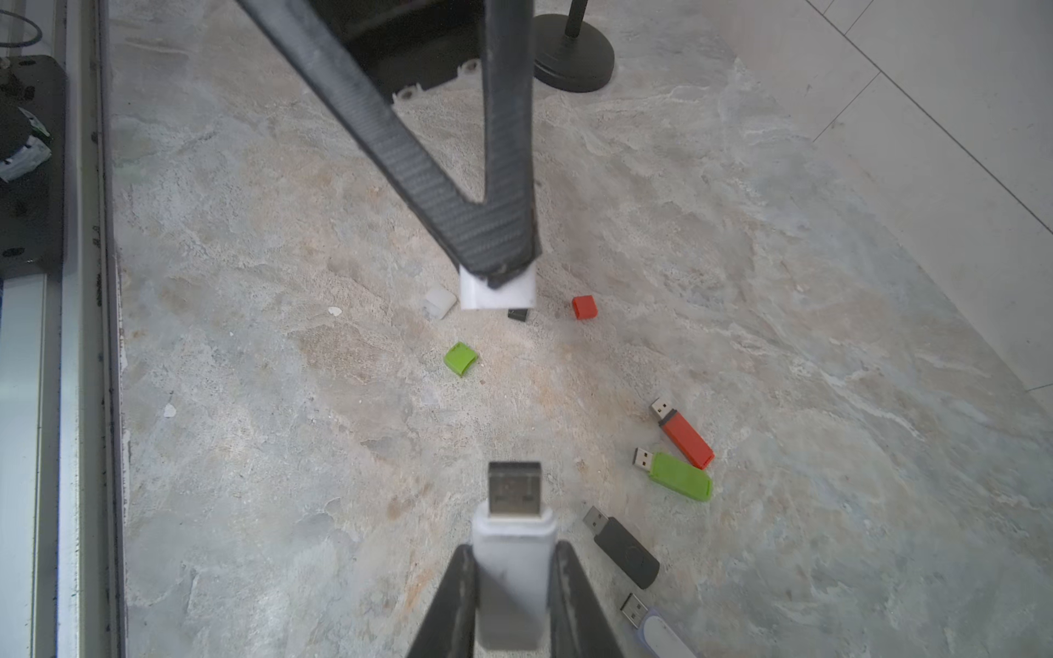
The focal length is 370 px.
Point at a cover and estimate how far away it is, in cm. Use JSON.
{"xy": [498, 293], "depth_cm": 8.9}
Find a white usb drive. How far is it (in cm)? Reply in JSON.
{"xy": [512, 546], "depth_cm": 8.3}
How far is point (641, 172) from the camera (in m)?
0.39
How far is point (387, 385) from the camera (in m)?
0.26
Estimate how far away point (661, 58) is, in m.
0.48
